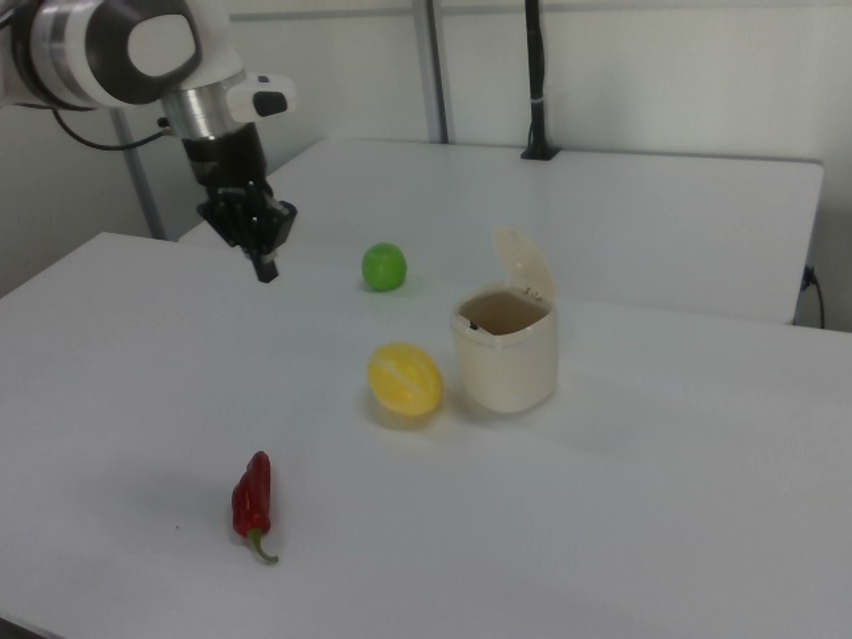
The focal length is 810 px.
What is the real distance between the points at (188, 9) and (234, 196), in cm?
19.4
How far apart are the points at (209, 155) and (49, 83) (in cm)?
15.5
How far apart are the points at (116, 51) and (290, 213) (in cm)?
23.9
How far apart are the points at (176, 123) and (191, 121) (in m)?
0.019
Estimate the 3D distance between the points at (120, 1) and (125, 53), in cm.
4.4
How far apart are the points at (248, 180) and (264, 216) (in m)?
0.049
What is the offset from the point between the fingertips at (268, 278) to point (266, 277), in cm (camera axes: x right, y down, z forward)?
0.1, -0.1, -1.2
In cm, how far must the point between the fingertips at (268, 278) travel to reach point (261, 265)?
2.6
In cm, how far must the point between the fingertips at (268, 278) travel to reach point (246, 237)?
5.7
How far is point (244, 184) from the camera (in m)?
0.825
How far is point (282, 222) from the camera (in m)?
0.834
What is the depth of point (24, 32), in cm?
68.6
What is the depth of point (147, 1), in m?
0.674
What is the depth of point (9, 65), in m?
0.700
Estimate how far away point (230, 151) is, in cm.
79.5
